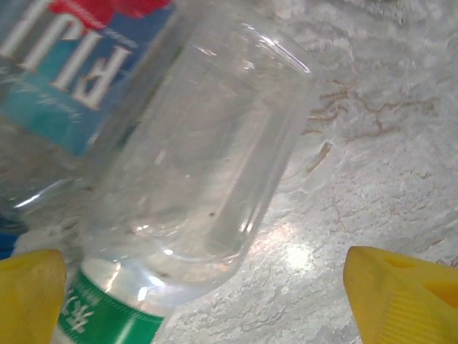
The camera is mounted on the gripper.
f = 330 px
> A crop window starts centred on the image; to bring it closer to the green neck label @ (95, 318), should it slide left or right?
Left.
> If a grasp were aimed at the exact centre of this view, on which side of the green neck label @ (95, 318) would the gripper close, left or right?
Right.
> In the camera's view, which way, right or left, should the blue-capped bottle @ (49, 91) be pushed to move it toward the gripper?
Right.
